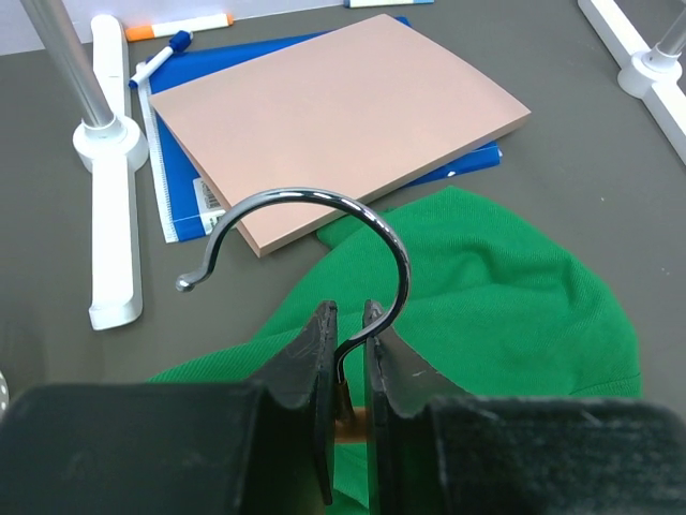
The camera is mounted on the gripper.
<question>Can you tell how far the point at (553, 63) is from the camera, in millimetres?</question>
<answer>Roughly 512 mm.</answer>
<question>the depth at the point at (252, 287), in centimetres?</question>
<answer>Somewhere near 33.8 cm.</answer>
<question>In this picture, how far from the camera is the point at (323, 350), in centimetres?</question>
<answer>The camera is 9.9 cm from the point at (323, 350).</answer>
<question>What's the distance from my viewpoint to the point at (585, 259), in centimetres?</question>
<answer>It's roughly 37.2 cm from the lens.</answer>
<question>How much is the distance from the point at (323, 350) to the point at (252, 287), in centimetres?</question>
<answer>Roughly 24.9 cm in a straight line.</answer>
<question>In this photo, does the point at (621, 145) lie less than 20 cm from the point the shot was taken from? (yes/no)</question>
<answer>No.</answer>
